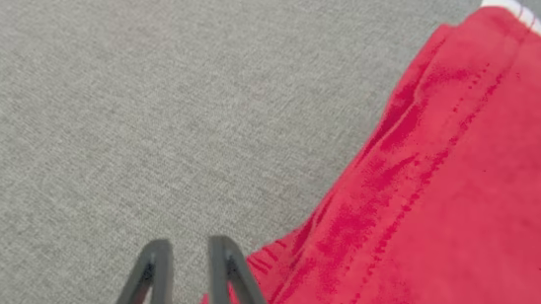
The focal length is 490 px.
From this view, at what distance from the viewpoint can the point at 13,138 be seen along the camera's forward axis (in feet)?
0.660

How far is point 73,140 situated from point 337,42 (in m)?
0.133

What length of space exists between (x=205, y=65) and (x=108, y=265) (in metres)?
0.113

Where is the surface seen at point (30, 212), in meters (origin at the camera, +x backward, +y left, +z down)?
(-0.175, 0.093, 0.023)

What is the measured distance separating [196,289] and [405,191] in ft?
0.233

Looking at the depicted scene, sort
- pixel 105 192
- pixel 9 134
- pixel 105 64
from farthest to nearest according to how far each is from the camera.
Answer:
pixel 105 64
pixel 9 134
pixel 105 192

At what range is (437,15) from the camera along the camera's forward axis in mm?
273

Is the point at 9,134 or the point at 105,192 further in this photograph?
the point at 9,134

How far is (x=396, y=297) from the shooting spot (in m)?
0.110

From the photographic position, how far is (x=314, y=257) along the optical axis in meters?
0.117

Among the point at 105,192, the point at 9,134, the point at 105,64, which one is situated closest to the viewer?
the point at 105,192

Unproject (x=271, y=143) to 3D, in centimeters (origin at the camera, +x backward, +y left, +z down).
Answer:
(-20.1, 0.0, -0.3)

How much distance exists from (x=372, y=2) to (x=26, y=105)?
18.5 centimetres

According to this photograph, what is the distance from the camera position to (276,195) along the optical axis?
0.183 meters

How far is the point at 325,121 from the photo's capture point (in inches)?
8.32

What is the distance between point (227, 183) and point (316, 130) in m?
0.044

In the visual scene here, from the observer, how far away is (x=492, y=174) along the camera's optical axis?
0.447 ft

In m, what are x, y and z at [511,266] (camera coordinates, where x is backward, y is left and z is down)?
(-0.116, -0.052, 0.026)

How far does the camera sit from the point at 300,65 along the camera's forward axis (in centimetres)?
23.7

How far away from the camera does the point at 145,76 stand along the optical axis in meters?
0.230

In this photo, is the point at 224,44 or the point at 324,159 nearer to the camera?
the point at 324,159

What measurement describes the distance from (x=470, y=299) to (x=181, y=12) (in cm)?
21.2
